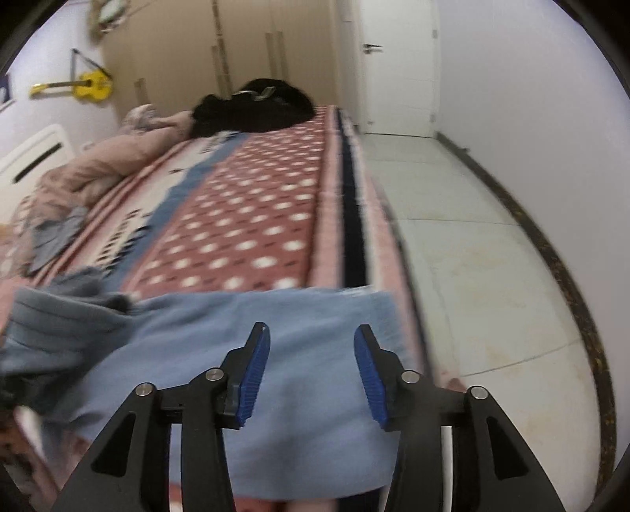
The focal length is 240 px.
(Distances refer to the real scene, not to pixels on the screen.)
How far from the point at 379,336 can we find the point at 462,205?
1.421m

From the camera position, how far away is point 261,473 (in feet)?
0.366

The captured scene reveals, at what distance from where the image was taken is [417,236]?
1.065 meters

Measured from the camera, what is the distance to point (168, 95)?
4.718ft

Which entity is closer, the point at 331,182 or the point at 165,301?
the point at 165,301

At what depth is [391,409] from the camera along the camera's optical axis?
0.206ft

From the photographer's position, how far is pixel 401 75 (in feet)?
5.611

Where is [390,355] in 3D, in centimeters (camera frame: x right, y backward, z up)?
(3.3, -8.9, -3.5)

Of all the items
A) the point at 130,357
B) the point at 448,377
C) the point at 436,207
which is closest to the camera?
the point at 130,357

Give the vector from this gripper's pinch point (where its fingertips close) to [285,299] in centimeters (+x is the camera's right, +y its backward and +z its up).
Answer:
(-2.2, -8.1, 0.8)

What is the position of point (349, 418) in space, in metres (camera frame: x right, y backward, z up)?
(0.027, -0.139, -0.101)

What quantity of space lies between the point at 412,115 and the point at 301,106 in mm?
1951

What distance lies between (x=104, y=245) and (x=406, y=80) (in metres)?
2.671

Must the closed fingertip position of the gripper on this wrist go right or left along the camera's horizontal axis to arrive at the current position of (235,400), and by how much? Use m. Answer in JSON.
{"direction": "left", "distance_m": 0.025}

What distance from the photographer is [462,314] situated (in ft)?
2.473

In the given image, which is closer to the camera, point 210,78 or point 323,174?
point 323,174

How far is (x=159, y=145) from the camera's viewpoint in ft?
2.709

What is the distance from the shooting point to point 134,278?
289 mm

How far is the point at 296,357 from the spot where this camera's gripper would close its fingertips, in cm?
5.4

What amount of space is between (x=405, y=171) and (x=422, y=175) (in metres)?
0.130

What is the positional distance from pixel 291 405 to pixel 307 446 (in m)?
0.032

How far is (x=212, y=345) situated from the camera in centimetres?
18.4

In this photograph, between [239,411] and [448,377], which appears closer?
[239,411]

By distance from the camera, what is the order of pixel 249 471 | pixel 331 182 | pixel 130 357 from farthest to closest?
pixel 331 182 > pixel 130 357 > pixel 249 471

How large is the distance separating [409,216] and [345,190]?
93.0 centimetres

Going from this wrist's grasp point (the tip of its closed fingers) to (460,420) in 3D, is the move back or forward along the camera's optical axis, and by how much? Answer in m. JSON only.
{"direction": "back", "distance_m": 0.070}

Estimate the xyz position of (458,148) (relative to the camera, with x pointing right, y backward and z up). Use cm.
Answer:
(135.0, -169.3, 107.3)
